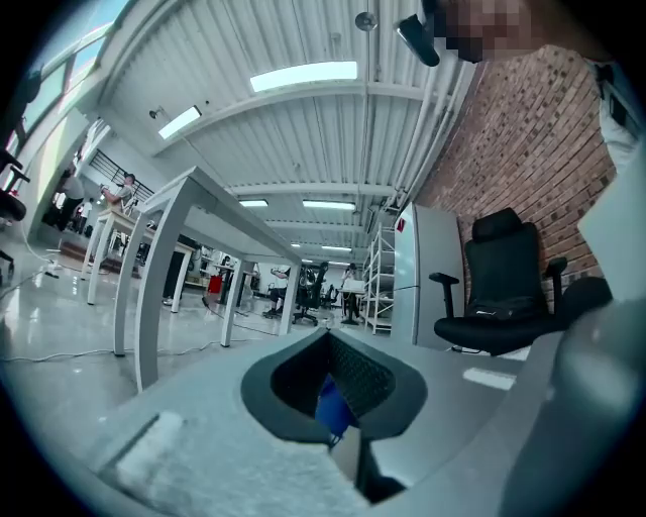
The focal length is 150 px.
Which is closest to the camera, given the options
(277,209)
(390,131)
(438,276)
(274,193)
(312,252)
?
(438,276)

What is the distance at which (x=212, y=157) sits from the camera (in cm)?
250.6

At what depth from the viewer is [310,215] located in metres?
4.52

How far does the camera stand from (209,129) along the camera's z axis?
186.8 cm

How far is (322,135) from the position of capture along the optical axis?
2.05m

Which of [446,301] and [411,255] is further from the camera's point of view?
[411,255]

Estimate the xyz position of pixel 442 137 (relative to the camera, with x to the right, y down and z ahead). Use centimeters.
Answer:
(147.6, -146.4, 137.0)

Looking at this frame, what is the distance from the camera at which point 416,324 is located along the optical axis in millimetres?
1033

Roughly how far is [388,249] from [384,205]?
1.23 m

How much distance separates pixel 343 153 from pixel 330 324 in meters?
3.11

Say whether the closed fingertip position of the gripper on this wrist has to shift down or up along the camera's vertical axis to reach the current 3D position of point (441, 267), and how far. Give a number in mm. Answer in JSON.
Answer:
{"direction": "down", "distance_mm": 69}

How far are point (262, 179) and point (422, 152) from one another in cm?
320.4

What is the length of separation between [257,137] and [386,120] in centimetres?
207.8

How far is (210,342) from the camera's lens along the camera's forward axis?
2.838 ft

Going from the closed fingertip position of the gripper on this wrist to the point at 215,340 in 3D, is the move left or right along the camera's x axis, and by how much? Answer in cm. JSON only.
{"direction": "left", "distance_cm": 86.2}

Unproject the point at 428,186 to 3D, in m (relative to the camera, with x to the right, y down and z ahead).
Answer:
(1.599, -1.046, 2.014)

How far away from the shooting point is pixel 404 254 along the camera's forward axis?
56.18 inches

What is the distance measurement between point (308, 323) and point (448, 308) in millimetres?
2300

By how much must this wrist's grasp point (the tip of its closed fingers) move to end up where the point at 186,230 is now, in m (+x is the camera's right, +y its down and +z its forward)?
(-0.781, -0.178, 0.556)

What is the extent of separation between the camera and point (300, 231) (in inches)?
200.96

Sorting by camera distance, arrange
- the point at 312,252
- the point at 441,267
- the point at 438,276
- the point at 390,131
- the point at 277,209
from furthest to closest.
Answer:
the point at 312,252 > the point at 277,209 > the point at 390,131 > the point at 441,267 > the point at 438,276

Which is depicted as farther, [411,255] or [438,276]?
[411,255]

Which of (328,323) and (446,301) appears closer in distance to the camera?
(446,301)

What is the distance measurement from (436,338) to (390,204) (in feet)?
8.64

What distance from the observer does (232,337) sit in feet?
3.61

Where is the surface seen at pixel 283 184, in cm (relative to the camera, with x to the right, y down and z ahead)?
(-98.5, -158.6, 326.6)

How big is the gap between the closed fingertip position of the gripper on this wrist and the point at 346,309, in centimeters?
388.9
